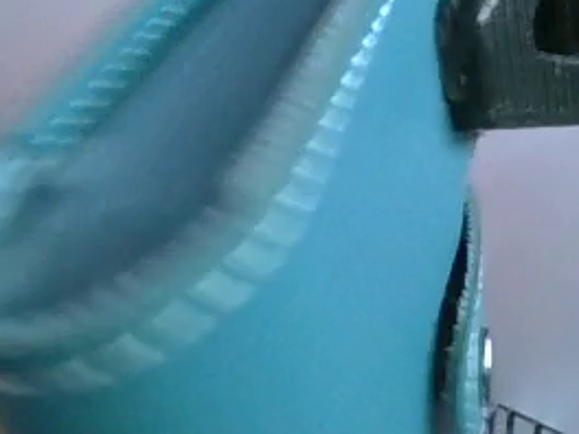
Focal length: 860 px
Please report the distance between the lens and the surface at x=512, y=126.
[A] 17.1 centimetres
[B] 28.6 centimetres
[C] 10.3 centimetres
C
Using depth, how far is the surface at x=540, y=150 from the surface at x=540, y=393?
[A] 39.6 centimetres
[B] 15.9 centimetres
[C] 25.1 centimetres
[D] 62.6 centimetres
C
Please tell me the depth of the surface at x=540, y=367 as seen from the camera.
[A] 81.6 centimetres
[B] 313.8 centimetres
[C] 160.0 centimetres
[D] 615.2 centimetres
A
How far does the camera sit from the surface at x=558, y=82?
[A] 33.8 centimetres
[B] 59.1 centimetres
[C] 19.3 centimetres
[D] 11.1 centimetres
D
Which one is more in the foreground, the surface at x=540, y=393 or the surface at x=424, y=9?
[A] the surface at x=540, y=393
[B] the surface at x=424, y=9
B
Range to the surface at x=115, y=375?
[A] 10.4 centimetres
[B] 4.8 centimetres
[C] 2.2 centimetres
B
